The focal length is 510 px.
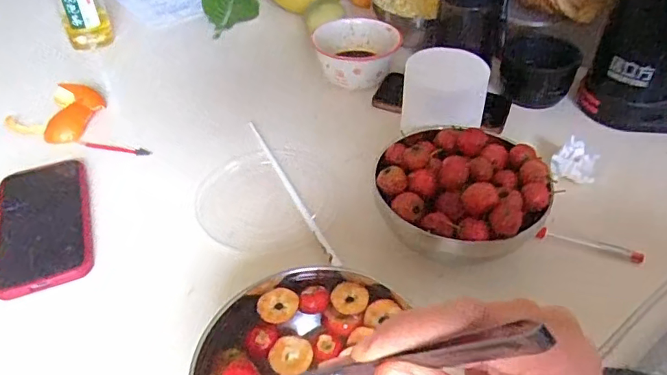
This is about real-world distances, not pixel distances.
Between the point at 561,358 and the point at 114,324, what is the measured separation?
1.166 ft

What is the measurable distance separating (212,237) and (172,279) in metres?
0.053

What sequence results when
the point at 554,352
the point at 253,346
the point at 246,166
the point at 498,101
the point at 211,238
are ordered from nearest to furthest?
the point at 554,352 < the point at 253,346 < the point at 211,238 < the point at 246,166 < the point at 498,101

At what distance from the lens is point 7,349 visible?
40.0 centimetres

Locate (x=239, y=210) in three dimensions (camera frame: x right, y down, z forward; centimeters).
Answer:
(-9.0, 2.2, 48.8)

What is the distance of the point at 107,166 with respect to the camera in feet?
1.799

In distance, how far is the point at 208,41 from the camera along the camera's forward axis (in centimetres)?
71.0

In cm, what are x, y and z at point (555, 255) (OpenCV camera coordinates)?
(19.7, 6.0, 44.2)

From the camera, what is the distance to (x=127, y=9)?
0.788 meters

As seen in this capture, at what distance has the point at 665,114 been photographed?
0.557 meters

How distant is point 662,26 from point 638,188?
191 millimetres

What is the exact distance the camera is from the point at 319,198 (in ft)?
1.690

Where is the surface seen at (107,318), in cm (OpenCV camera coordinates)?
(-18.3, 10.7, 41.8)

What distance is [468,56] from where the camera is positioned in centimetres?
51.4

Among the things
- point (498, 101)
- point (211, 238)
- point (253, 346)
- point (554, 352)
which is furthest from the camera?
point (498, 101)

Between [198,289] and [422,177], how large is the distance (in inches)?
8.40

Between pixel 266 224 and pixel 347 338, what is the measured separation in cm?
17.0

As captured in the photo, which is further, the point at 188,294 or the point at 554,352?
the point at 188,294

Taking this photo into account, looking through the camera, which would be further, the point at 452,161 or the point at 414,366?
the point at 452,161

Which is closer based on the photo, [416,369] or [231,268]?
[416,369]

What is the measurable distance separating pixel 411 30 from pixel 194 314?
18.57 inches

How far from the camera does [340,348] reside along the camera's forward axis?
13.14 inches

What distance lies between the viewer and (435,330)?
7.07 inches
